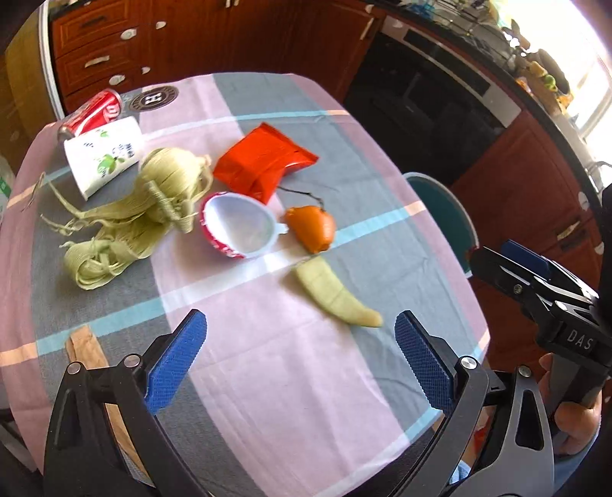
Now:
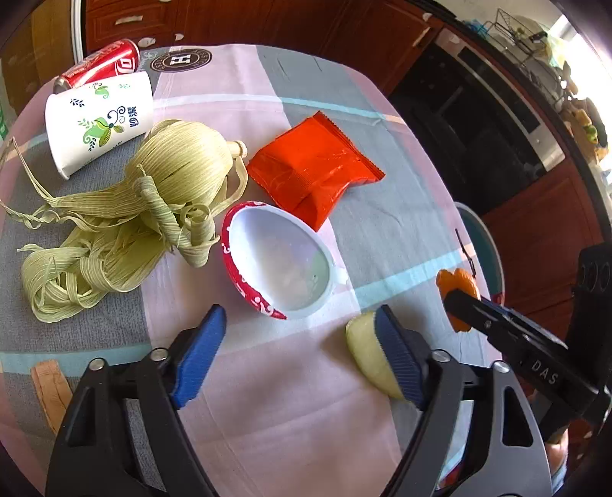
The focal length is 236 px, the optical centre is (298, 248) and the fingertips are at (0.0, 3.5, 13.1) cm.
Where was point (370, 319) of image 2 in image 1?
[316, 261]
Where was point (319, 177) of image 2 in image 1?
[262, 168]
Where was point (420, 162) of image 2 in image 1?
[360, 143]
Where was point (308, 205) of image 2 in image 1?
[257, 188]
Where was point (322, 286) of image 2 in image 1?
[269, 237]
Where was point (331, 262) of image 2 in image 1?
[274, 222]
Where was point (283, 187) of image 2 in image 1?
[238, 179]
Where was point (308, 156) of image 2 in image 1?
[254, 156]
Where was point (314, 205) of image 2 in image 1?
[261, 187]
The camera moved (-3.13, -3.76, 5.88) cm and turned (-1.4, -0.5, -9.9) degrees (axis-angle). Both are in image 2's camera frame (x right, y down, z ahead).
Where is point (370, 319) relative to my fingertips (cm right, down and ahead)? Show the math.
Same point in image 1: (316, 261)
Lens distortion: too large to triangulate
Depth: about 14.3 cm
Right of the camera: about 4.7 cm
Down from the camera: about 4.6 cm
From the fingertips = (right, down, depth) - fingertips = (4.7, 4.6, 14.3) - (0.0, 3.5, 13.1) = (4.7, 1.1, 1.2) cm
If I closed now, would that point be between the fingertips? maybe
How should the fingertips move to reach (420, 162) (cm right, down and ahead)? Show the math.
Same point in image 1: (360, 143)
Lens distortion: too large to triangulate
Depth: about 26.0 cm
Right of the camera: about 15.6 cm
Down from the camera: about -11.1 cm
From the fingertips = (right, down, depth) - fingertips = (15.6, -11.1, 26.0) - (0.0, 3.5, 13.1) = (15.6, -14.6, 12.9) cm
If I closed now, would that point be between the fingertips? no
